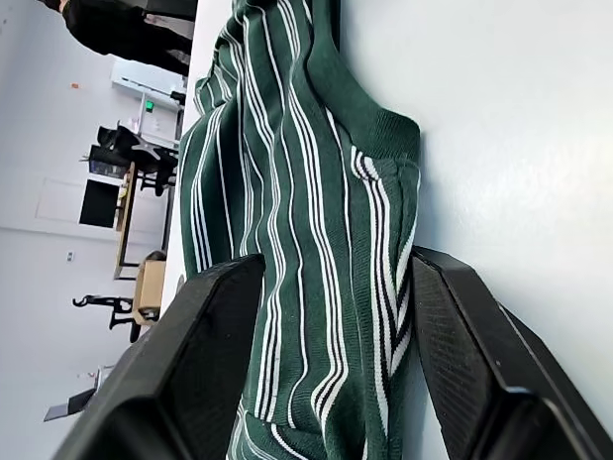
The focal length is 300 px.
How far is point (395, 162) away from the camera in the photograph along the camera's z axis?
4.29 inches

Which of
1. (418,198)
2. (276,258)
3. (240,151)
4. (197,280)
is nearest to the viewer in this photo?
(197,280)

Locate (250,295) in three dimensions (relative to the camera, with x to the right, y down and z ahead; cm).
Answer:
(-1.6, 1.9, 8.7)

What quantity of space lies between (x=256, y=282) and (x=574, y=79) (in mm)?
102

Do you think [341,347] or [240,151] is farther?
[240,151]

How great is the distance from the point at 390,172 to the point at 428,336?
57 millimetres

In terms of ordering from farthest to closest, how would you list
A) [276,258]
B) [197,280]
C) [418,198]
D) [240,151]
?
[240,151] > [276,258] > [418,198] > [197,280]

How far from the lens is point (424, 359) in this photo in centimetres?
7.6

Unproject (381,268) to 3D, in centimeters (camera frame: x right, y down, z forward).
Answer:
(2.3, 1.2, 9.1)

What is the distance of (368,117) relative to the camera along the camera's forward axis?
4.81 inches

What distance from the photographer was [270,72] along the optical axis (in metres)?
0.202

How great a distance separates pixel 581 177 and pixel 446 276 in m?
0.042

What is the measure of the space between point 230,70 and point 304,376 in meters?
0.259

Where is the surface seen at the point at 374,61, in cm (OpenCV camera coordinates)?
(3.1, -7.7, 14.2)

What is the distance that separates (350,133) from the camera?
5.10 inches

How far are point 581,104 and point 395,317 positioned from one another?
72 mm

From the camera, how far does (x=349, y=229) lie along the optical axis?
0.116 meters

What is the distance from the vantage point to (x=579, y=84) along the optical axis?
0.076 metres

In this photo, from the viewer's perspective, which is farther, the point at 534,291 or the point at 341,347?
the point at 341,347

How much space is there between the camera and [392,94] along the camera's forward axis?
12.8 cm

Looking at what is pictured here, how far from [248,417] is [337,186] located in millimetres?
120

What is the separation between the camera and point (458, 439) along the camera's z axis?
0.060m

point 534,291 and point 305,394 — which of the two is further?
point 305,394
